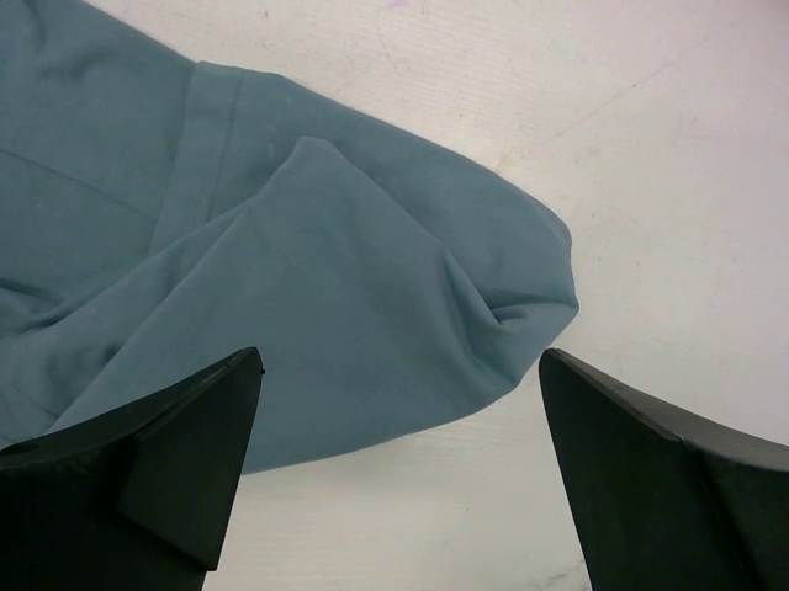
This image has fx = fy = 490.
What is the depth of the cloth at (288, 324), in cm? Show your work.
Physical size ≈ 21.3 cm
Edges: (288, 80), (288, 463)
Apparent size = 463 - 80 = 383 px
Depth = focal length * physical size / apparent size = 490 * 21.3 / 383 = 27.3 cm
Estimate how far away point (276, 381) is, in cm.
26.7
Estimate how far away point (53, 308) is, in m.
0.250
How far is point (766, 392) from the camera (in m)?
0.335
